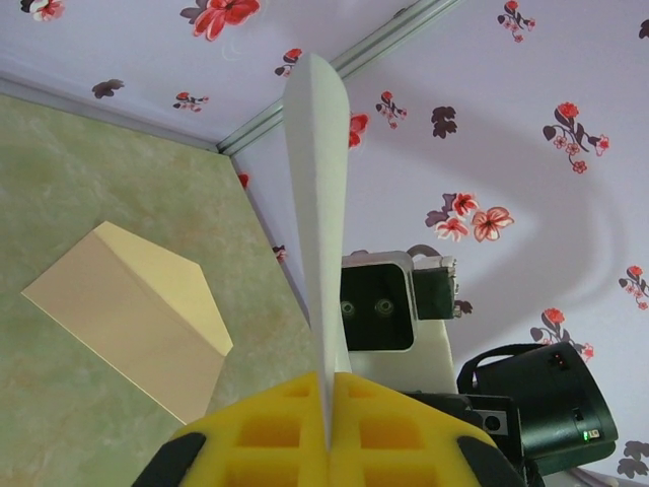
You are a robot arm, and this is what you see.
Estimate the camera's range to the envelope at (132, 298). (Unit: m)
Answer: 0.433
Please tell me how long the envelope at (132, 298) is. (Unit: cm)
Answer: 21.9
